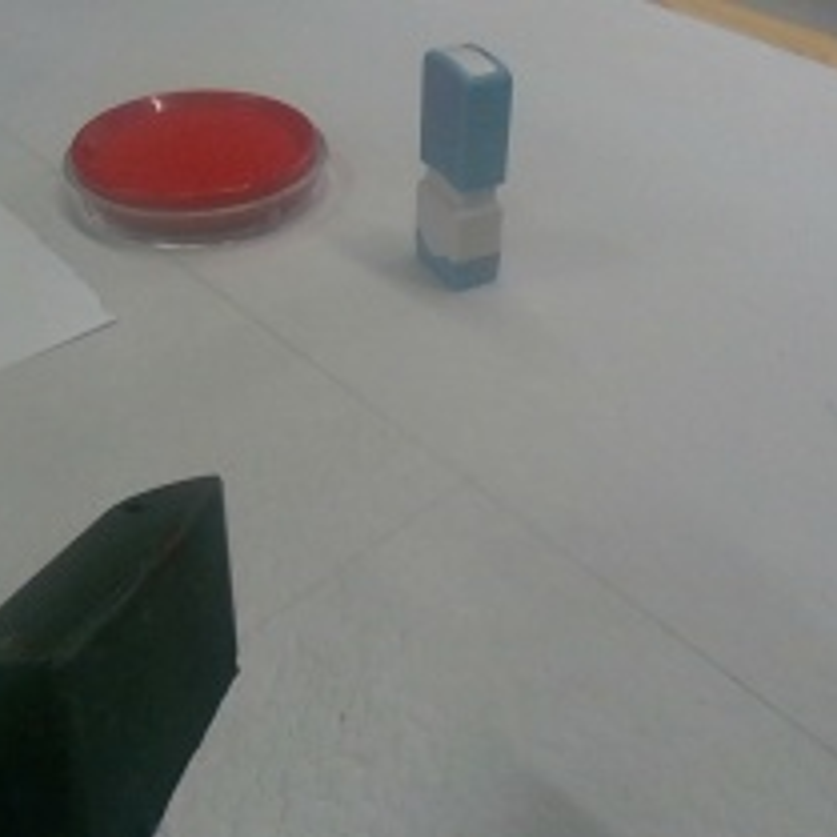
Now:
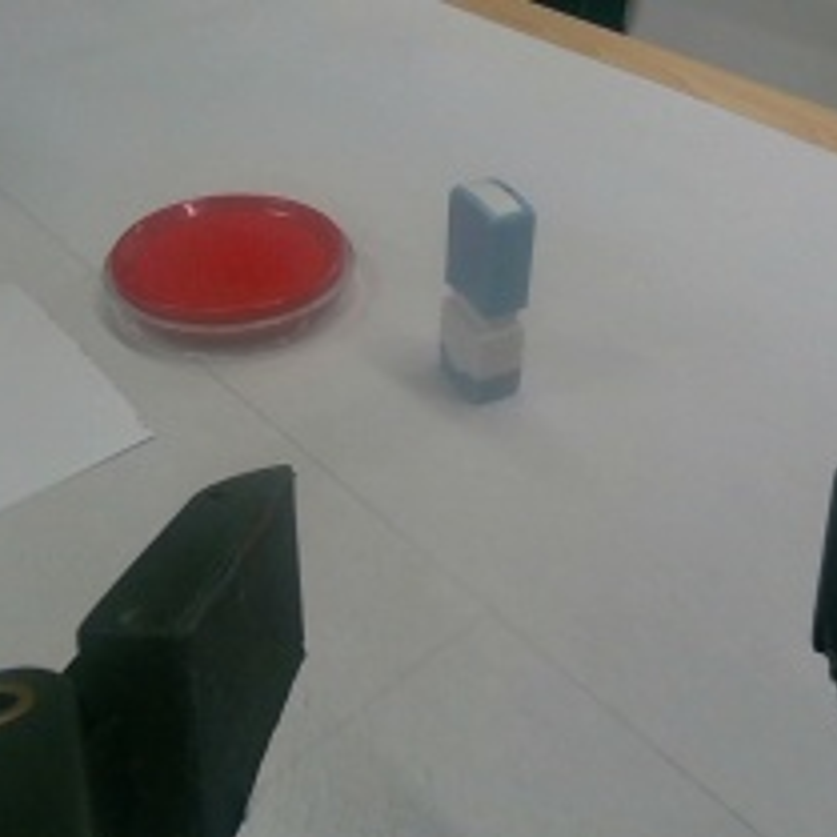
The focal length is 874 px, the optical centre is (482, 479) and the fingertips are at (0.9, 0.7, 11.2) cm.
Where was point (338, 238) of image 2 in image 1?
[309, 130]
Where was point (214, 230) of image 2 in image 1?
[179, 122]
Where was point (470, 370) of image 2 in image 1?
[447, 254]
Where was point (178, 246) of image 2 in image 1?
[141, 137]
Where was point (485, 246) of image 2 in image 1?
[460, 109]
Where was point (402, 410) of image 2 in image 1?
[377, 296]
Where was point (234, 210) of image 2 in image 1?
[200, 104]
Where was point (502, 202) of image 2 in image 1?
[478, 64]
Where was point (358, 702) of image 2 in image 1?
[330, 566]
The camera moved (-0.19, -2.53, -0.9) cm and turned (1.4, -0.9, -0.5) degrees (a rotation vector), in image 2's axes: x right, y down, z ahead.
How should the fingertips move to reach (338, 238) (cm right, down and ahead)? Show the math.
Same point in image 1: (309, 130)
Lens distortion: small
Without the rotation = (309, 130) rotated by (-1.4, 0.9, 0.5) degrees = (328, 154)
Parallax in y = 154 - 238 = -84 px
Pixels from centre = 154 - 479 = -325 px
Depth = (focal length * move down - pixels from centre * move ahead) / parallax = (874 * (-2.53) - (-325) * (-0.9)) / (-84) = (-2211.22 - 292.5) / (-84) = -2503.72 / (-84) = 29.8 cm
Right of the camera = (x - centre x) * depth / focal length = (338 - 482) * 29.8 / 874 = -4.9 cm
Down from the camera = (y - centre y) * depth / focal length = (238 - 479) * 29.8 / 874 = -8.2 cm
From the fingertips = (right, down, depth) - fingertips = (-4.9, -8.2, 29.8) - (0.9, 0.7, 11.2) = (-5.8, -8.9, 18.6) cm
Between the fingers? no
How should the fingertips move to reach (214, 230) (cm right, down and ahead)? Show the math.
Same point in image 1: (179, 122)
Lens distortion: small
Without the rotation = (179, 122) rotated by (-1.4, 0.9, 0.5) degrees = (200, 146)
Parallax in y = 146 - 230 = -84 px
Pixels from centre = 146 - 479 = -333 px
Depth = (focal length * move down - pixels from centre * move ahead) / parallax = (874 * (-2.53) - (-333) * (-0.9)) / (-84) = (-2211.22 - 299.7) / (-84) = -2510.92 / (-84) = 29.9 cm
Right of the camera = (x - centre x) * depth / focal length = (214 - 482) * 29.9 / 874 = -9.2 cm
Down from the camera = (y - centre y) * depth / focal length = (230 - 479) * 29.9 / 874 = -8.5 cm
From the fingertips = (right, down, depth) - fingertips = (-9.2, -8.5, 29.9) - (0.9, 0.7, 11.2) = (-10.1, -9.2, 18.7) cm
Between the fingers? no
